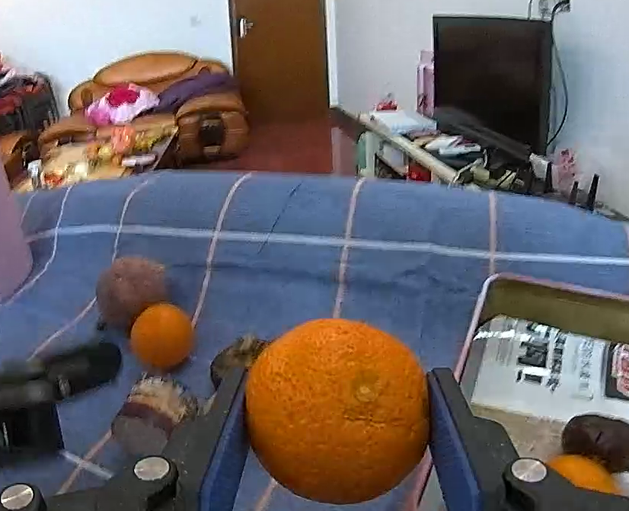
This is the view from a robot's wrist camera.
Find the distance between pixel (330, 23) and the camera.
4.04 m

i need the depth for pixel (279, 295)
0.29 m

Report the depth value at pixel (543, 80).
1.28 m

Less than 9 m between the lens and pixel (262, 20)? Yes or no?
Yes

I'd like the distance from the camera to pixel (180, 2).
3.65 m

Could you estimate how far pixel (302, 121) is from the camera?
4.34 m

